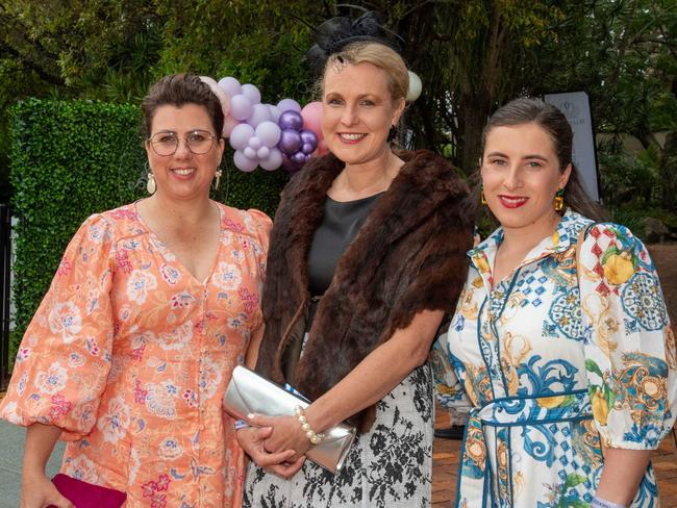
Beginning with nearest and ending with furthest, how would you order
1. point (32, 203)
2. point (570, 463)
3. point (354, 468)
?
1. point (570, 463)
2. point (354, 468)
3. point (32, 203)

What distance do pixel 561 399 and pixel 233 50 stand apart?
6.97m

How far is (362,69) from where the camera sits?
8.79 feet

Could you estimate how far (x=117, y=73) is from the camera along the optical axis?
1291cm

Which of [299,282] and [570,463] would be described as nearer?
[570,463]

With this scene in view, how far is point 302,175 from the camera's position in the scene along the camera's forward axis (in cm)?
296

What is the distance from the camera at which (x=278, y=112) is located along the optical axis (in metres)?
7.64

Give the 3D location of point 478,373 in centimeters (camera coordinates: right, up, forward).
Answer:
(38, -32, 238)

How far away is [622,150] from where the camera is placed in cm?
1460

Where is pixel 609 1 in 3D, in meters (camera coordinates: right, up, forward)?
(3.41, 3.18, 11.08)

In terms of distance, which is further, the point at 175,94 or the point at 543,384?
the point at 175,94

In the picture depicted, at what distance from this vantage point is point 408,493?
2.56 meters

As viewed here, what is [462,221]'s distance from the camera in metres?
2.58

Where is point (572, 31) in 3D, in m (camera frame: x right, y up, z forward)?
(2.78, 2.64, 10.48)

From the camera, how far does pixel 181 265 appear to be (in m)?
2.68

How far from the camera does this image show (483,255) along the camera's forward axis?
246 cm

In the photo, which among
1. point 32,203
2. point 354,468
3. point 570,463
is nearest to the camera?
point 570,463

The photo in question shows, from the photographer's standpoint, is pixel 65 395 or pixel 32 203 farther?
pixel 32 203

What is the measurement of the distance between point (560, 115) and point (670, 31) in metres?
13.3

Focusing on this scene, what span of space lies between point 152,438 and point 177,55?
7.13m

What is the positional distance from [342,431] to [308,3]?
6762 mm

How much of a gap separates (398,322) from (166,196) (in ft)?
2.81

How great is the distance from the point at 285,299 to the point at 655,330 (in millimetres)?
1099
